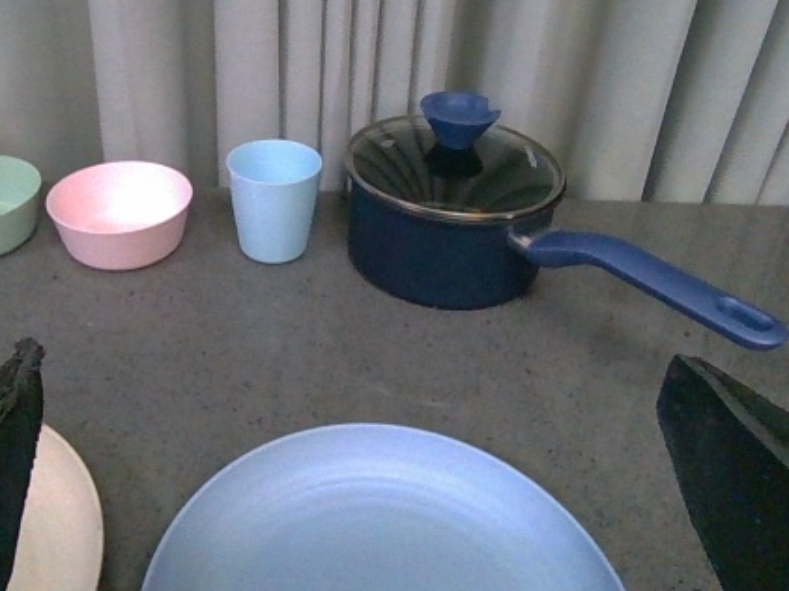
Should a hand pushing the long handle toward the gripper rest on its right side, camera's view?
yes

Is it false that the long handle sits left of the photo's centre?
yes

